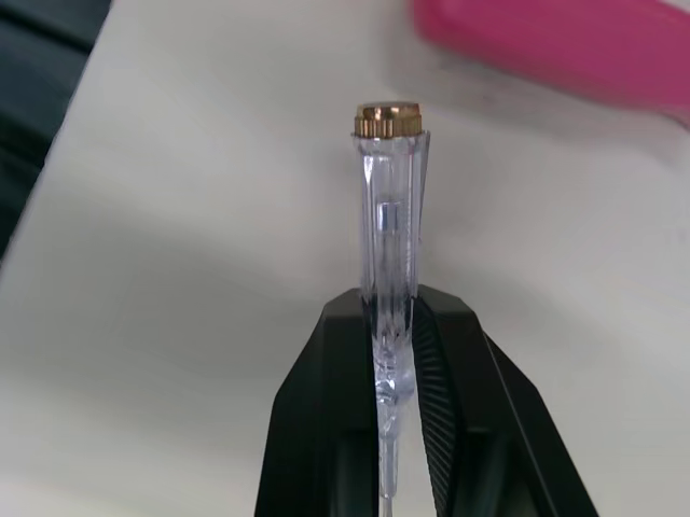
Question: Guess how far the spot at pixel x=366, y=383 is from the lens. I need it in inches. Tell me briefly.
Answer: The distance from the camera to the spot at pixel x=366, y=383 is 2.5in.

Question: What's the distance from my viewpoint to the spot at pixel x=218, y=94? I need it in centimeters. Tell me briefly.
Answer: From the lens, the spot at pixel x=218, y=94 is about 9.9cm away.

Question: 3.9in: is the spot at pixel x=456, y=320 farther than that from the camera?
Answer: no

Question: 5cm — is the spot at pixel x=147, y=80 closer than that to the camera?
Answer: no

